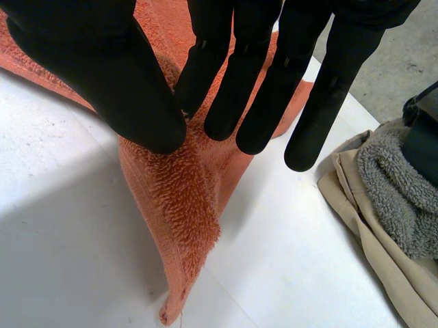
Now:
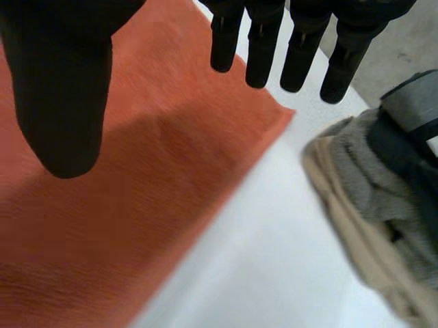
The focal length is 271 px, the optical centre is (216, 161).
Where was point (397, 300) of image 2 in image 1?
out of view
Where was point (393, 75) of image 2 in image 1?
[404, 87]
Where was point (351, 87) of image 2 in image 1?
[359, 102]
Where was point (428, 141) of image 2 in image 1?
out of view
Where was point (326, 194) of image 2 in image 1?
[354, 224]
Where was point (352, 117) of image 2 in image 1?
[369, 131]
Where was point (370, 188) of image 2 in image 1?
[413, 214]
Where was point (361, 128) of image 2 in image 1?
[392, 137]
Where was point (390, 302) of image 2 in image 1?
out of view
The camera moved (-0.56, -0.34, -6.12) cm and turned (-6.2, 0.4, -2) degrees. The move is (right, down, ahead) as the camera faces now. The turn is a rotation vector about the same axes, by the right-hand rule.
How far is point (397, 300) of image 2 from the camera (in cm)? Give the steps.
Same point in image 1: out of view, so can't triangulate
Depth: about 28.6 cm
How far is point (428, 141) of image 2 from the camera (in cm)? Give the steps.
Same point in image 1: out of view, so can't triangulate
Depth: about 23.7 cm
